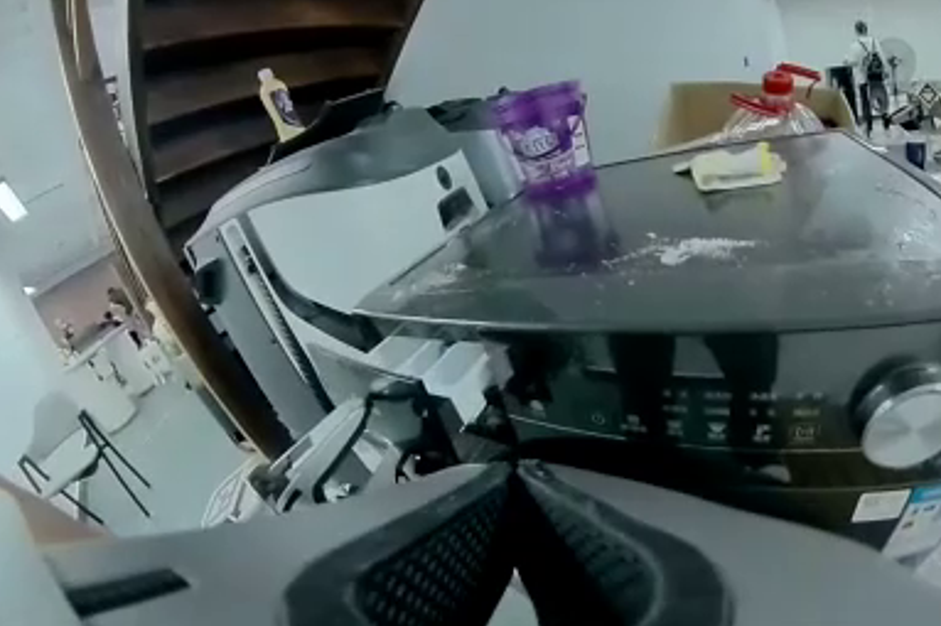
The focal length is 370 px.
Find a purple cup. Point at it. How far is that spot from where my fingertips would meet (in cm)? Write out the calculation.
Where the fingertips would meet: at (495, 457), depth ≈ 10.7 cm
Purple cup: at (541, 128), depth ≈ 57.3 cm
Forward = object depth − fingertip depth = 57.3 − 10.7 = 46.6 cm
Right of the fingertips ≈ 4.4 cm
Down from the fingertips ≈ -30.1 cm
Distance = √(forward² + right² + down²) = √(46.6² + 4.4² + (-30.1)²) = 55.7 cm
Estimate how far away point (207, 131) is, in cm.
119.7
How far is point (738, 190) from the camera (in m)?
0.362
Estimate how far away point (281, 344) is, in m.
0.721
